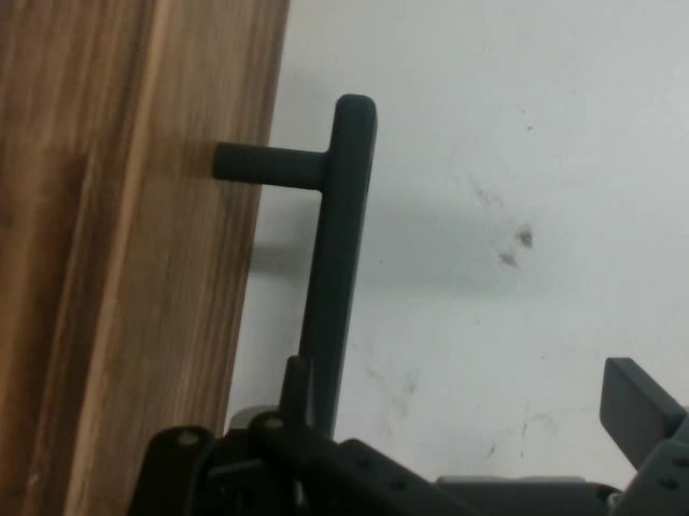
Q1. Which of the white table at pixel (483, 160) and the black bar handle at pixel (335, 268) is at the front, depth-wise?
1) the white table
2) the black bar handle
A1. 2

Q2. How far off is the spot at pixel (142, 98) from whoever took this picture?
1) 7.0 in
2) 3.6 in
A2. 1

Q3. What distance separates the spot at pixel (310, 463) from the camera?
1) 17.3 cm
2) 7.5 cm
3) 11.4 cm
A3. 3

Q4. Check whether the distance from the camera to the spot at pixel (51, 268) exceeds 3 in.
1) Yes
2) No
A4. 1

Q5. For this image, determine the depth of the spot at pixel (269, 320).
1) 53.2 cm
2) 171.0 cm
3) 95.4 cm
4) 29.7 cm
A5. 4

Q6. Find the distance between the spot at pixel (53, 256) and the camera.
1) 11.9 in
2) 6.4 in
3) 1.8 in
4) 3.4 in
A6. 2

